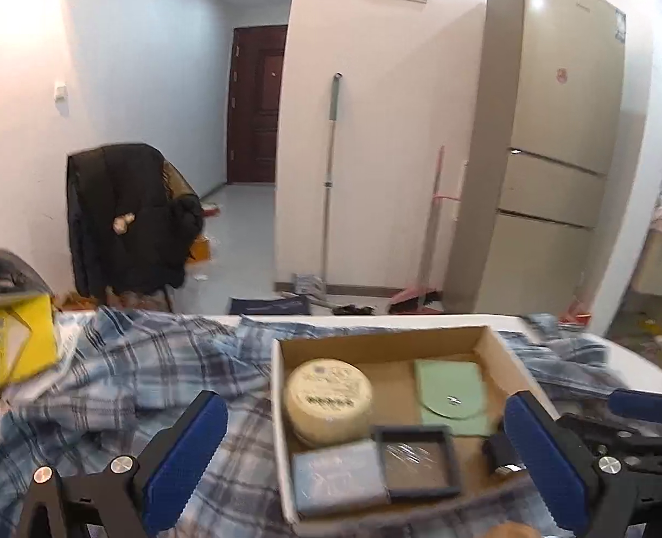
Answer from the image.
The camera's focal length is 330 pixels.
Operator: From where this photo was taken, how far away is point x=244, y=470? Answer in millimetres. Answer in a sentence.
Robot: From the viewpoint of this photo, point x=244, y=470 is 228 millimetres away.
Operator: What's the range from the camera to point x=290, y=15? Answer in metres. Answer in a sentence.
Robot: The depth of point x=290, y=15 is 1.280 metres.
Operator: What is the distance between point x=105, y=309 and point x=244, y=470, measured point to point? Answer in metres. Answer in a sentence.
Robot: Taking depth into account, point x=105, y=309 and point x=244, y=470 are 0.271 metres apart.
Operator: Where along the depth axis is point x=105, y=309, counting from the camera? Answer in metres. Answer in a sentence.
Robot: Point x=105, y=309 sits 0.349 metres from the camera.
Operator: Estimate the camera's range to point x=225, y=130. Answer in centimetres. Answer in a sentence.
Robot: Point x=225, y=130 appears at a camera distance of 399.0 centimetres.
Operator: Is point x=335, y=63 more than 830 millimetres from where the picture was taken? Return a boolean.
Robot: true
